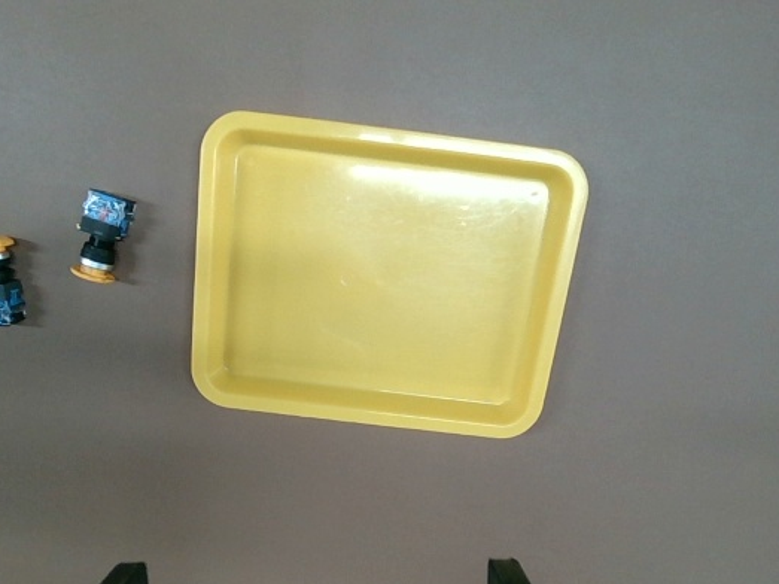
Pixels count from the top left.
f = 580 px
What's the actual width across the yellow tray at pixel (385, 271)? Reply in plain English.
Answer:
Best guess: 0.331m.
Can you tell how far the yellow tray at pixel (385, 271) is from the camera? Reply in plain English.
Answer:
Roughly 0.540m.
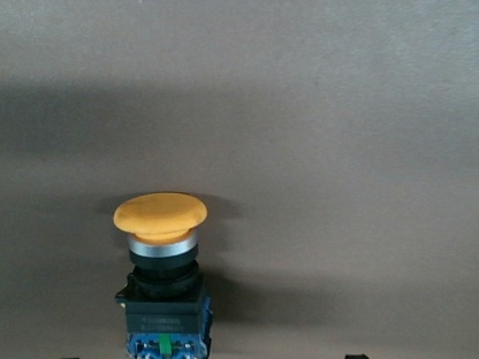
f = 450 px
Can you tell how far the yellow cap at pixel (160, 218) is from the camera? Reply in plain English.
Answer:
Roughly 0.184m.
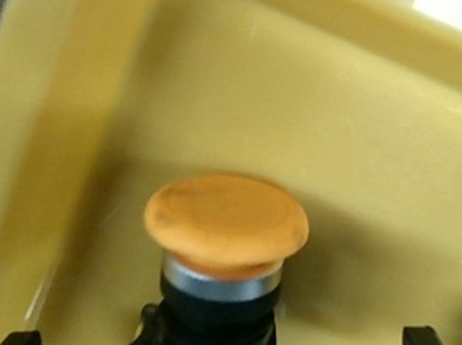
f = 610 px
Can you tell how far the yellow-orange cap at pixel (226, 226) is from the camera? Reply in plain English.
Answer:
Roughly 0.140m.
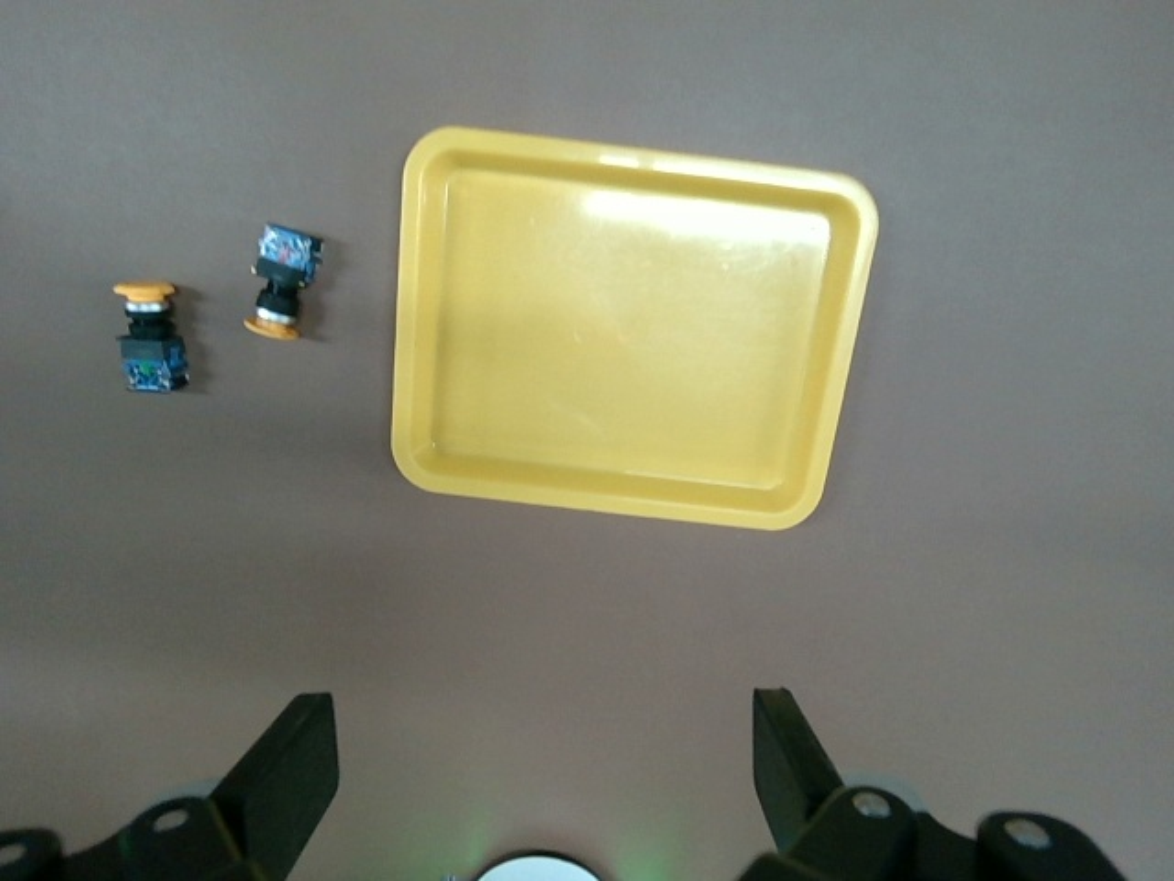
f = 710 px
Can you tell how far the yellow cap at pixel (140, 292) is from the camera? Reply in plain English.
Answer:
Roughly 0.517m.
